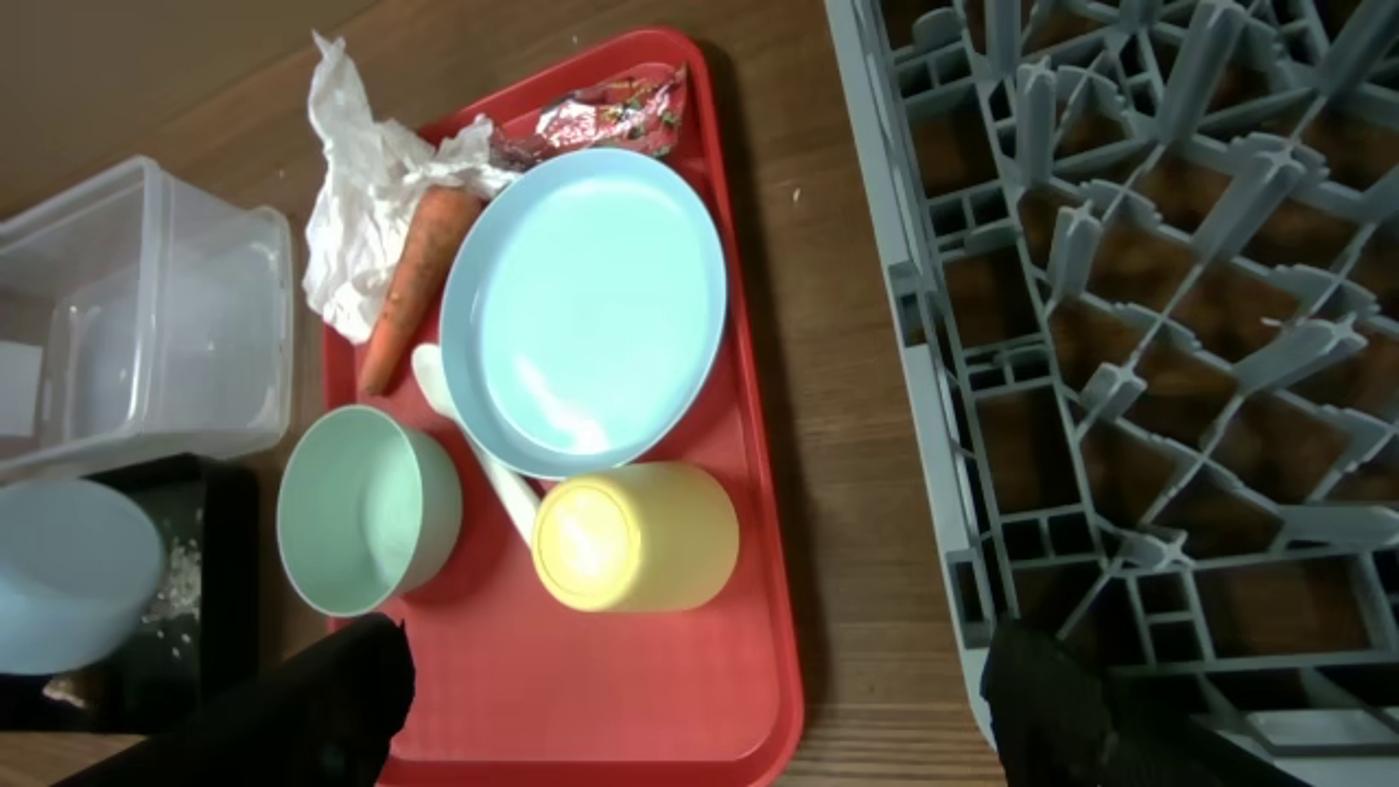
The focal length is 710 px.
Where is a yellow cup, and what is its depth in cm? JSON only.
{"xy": [639, 521], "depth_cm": 28.6}
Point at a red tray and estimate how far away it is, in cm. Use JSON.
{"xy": [571, 698], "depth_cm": 37.7}
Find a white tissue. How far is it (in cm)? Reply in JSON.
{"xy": [385, 165], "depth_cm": 43.9}
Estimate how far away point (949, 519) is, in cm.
21.8
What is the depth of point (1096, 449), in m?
0.287
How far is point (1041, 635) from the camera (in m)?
0.084
